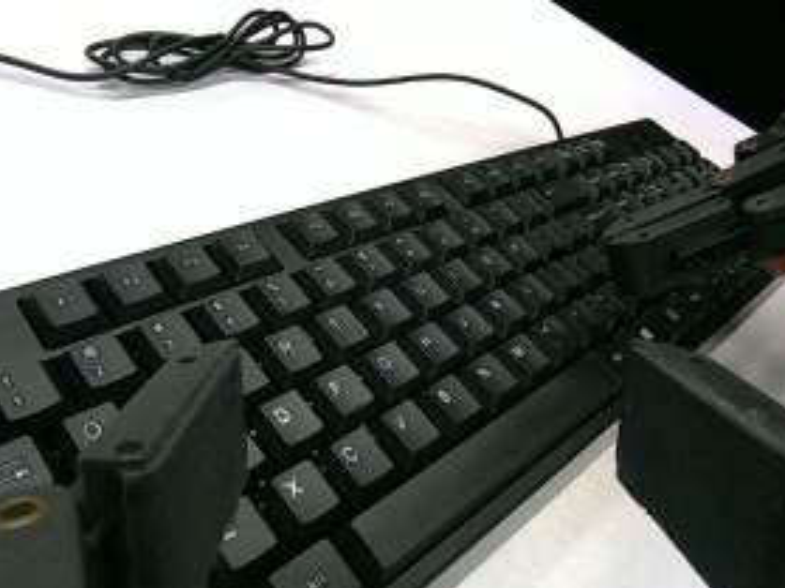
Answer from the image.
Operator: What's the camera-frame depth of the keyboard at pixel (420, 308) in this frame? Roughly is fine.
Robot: The camera is 208 mm from the keyboard at pixel (420, 308).
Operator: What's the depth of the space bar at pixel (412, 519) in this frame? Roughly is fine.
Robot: The camera is 157 mm from the space bar at pixel (412, 519).
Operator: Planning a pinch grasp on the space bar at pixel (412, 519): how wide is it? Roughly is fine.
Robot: I'd say 16 mm.
